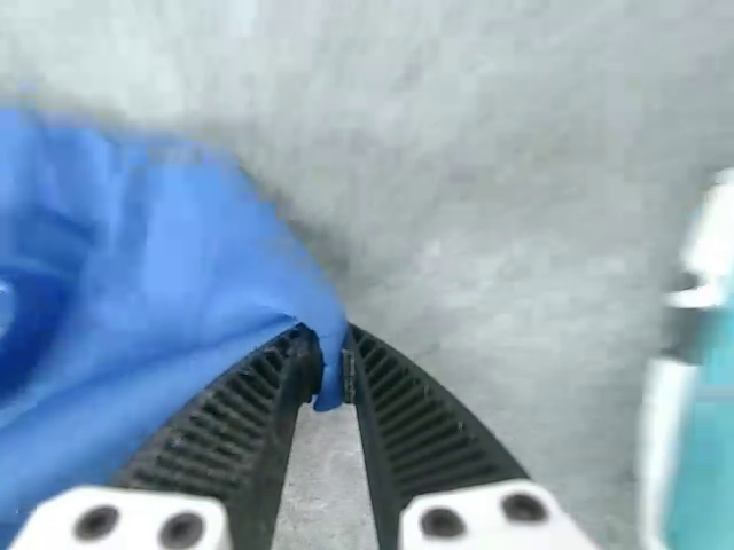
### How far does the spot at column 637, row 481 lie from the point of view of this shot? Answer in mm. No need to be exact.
210

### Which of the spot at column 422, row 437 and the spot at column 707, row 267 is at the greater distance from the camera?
spot at column 707, row 267

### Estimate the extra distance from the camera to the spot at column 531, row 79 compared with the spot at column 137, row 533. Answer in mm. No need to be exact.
95

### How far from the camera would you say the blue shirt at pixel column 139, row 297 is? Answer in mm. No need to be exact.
178

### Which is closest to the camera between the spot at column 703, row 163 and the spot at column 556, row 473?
spot at column 703, row 163

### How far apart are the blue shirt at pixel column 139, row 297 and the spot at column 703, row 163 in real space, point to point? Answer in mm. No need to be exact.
193

